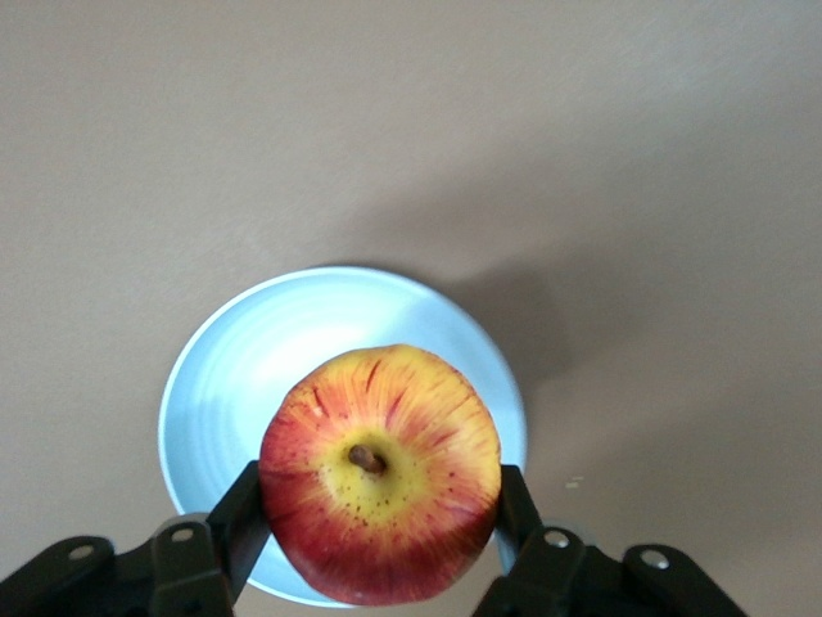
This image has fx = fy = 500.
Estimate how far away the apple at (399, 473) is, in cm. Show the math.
True size ~ 6.3 cm
Edge pixels: (262, 491), (499, 461)
Apparent size = sqrt((499 - 262)**2 + (491 - 461)**2) = 239 px
Depth = focal length * true size / apparent size = 500 * 6.3 / 239 = 13.2 cm
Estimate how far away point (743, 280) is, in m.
0.28
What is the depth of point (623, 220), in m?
0.28
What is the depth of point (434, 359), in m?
0.14
